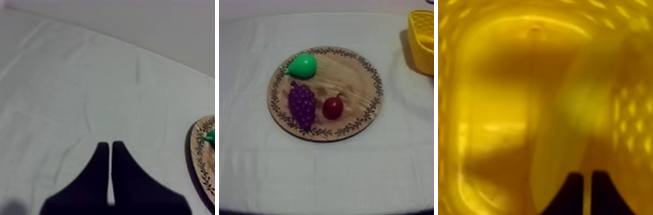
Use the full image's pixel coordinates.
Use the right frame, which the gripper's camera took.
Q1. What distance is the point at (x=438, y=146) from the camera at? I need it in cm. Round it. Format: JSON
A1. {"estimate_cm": 23}

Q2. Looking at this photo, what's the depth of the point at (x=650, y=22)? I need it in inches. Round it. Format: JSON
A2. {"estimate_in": 8}

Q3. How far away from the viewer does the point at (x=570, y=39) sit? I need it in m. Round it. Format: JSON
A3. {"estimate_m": 0.27}

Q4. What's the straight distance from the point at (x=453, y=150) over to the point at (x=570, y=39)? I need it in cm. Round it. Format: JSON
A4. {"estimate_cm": 13}

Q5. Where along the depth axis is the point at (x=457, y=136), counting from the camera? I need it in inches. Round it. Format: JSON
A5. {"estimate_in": 10}

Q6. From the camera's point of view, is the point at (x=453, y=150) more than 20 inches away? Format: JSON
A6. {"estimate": false}

